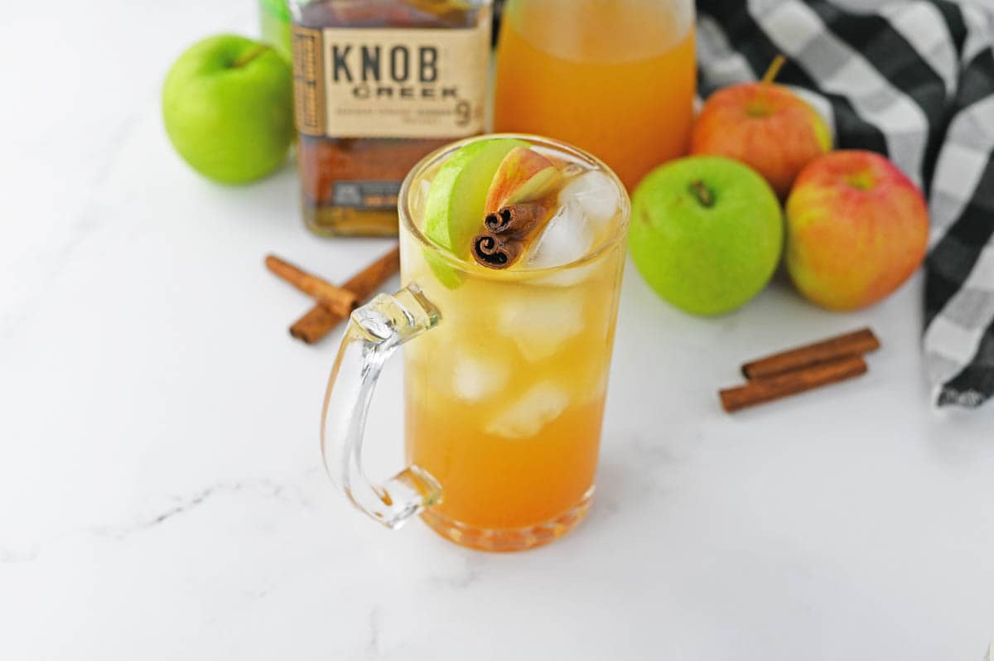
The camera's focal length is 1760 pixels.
Q1. check: width of the red and yellow apple @ (853, 229) < 30 mm?
A) No B) Yes
A1. A

Q2. Say which is nearer to the lens: the glass mug @ (482, 379) or the red and yellow apple @ (853, 229).
A) the red and yellow apple B) the glass mug
A2. B

Q3. If you measured from the camera, would the loose cinnamon stick @ (791, 383) or the green apple slice @ (462, 200) be closer?
A) the green apple slice B) the loose cinnamon stick
A3. A

Q4. What is the depth value of the ice cube @ (530, 412)?
A) 633 mm B) 170 mm C) 328 mm
A4. A

Q5. What would you say the width of the glass mug @ (482, 379) is?
A) 205 mm B) 96 mm C) 437 mm D) 934 mm
A5. B

